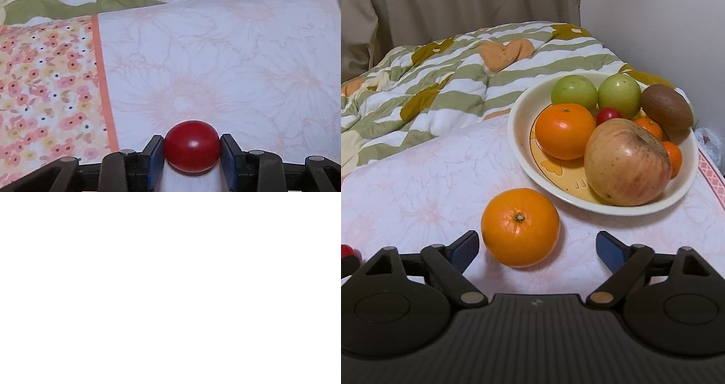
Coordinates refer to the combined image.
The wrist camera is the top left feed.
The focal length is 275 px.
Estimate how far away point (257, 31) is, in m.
0.243
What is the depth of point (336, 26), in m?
0.272
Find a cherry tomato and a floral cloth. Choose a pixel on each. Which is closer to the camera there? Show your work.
Cherry tomato: at (192, 147), depth ≈ 14.5 cm
Floral cloth: at (230, 51), depth ≈ 22.5 cm
Comparison: 14.5 < 22.5
Answer: cherry tomato
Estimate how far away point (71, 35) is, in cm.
20.9
